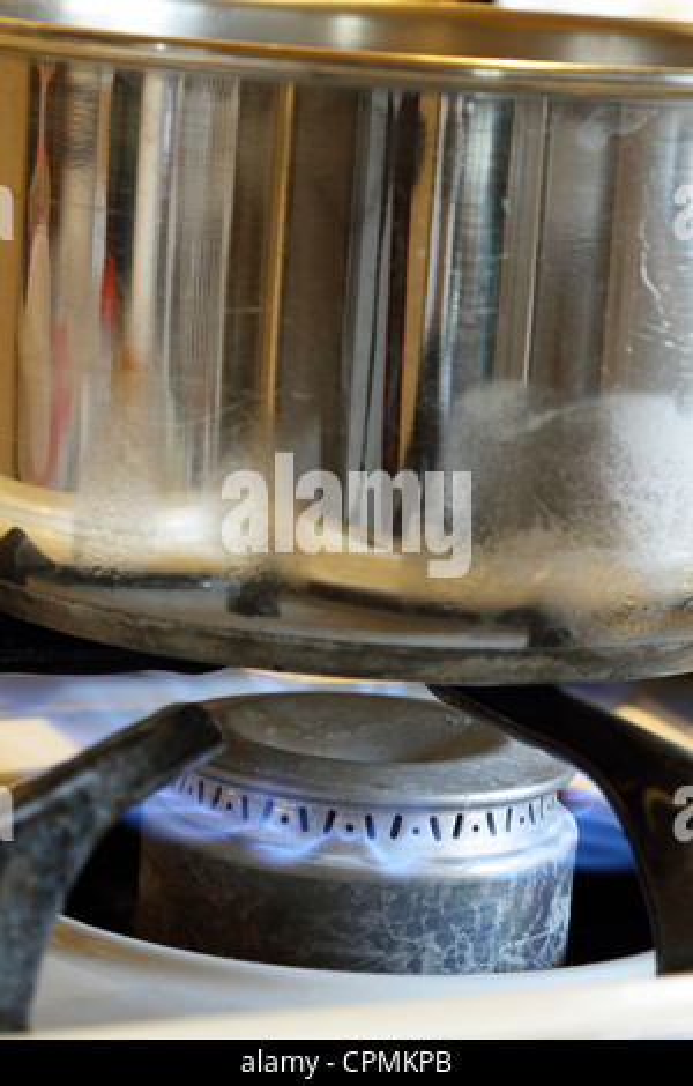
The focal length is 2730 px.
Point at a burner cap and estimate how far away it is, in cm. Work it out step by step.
Pixel: (363, 839)
Edges: (146, 835), (571, 849)
Apparent size = sqrt((571 - 146)^2 + (849 - 835)^2) = 425 px
Physical size ≈ 7.5 cm
Depth = focal length * physical size / apparent size = 2730 * 7.5 / 425 = 48.2 cm
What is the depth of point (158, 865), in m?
0.490
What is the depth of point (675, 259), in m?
0.423
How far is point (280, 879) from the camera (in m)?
0.473
